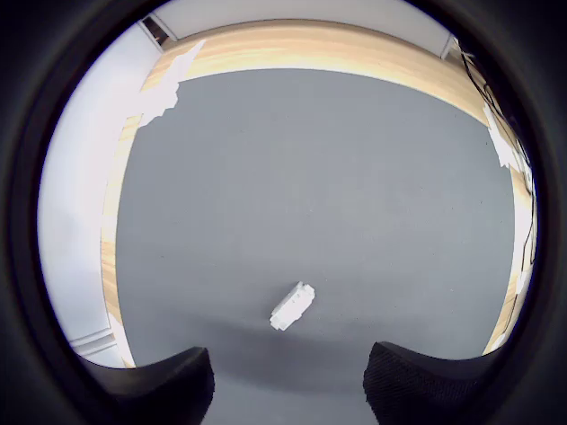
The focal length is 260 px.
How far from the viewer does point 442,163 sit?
0.467 ft

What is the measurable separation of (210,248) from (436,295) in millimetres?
157

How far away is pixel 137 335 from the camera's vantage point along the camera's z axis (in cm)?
16.0

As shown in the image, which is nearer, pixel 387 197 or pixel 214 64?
pixel 387 197

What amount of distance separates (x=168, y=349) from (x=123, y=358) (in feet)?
0.359

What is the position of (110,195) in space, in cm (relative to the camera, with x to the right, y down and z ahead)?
(-16.7, -1.8, 17.9)

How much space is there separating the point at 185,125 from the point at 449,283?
0.231m

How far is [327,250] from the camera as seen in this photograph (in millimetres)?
147

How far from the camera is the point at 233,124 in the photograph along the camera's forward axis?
0.546ft

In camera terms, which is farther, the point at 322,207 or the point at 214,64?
the point at 214,64

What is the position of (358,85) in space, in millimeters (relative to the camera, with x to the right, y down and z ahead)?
(56, -96, 158)

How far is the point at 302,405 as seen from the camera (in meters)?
0.135

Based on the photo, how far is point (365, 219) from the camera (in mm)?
146

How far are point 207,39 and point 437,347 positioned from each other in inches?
14.72

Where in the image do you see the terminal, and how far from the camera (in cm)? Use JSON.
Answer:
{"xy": [292, 305], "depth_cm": 12.3}

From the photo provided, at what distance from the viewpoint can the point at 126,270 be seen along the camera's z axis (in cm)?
16.7

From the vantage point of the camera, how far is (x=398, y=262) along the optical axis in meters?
0.140
